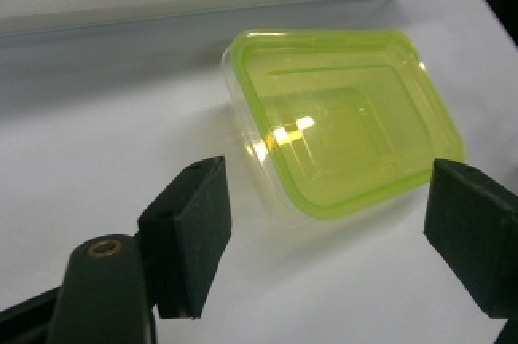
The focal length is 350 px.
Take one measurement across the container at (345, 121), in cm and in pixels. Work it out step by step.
Physical size ≈ 11.0 cm
Edge pixels: (308, 30), (377, 202)
Apparent size = √((377 − 308)² + (202 − 30)²) = 185 px
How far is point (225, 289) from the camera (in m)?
0.18
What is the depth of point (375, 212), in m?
0.25
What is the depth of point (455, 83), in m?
0.37
